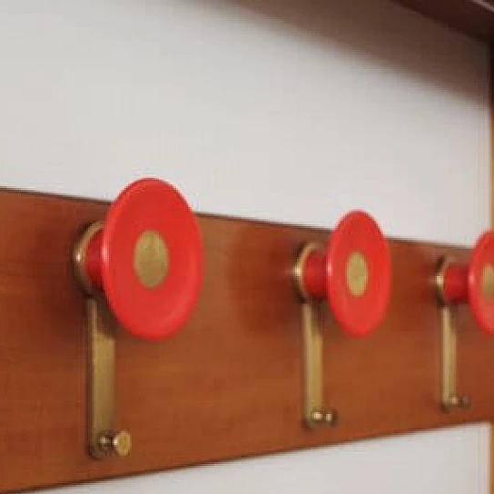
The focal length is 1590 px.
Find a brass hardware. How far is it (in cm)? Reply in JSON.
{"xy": [100, 362], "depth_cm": 68.3}
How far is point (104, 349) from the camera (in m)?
0.685
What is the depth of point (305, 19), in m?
0.826
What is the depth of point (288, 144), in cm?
81.5
